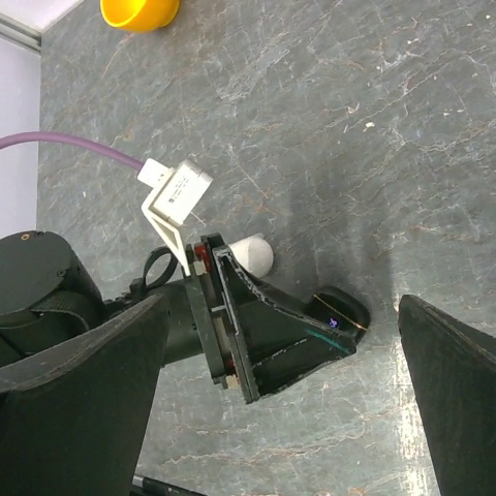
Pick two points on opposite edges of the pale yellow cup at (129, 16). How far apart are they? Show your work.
Actual size ≈ 9.0 cm
Edge pixels: (102, 16), (175, 16)
Size in pixels = 175 - 102 = 73 px
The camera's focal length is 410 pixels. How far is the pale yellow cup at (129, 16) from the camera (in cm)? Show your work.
Distance = focal length · actual size / size in pixels = 410 · 9.0 / 73 = 50.5 cm
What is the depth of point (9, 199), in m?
0.72
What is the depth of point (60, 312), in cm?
21.3
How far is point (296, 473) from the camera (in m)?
0.37
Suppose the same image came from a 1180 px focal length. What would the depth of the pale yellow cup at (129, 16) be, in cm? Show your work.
Distance = focal length · actual size / size in pixels = 1180 · 9.0 / 73 = 145.5 cm
